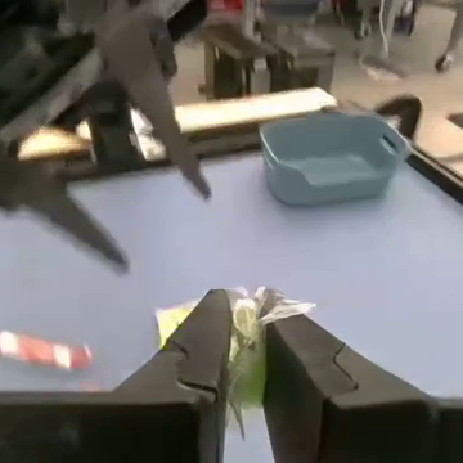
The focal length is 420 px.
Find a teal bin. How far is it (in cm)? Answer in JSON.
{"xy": [336, 153], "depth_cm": 53.2}
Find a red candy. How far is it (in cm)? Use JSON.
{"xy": [10, 345], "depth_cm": 32.8}
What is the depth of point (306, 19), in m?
3.38
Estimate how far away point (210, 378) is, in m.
0.06
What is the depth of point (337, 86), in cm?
306.8
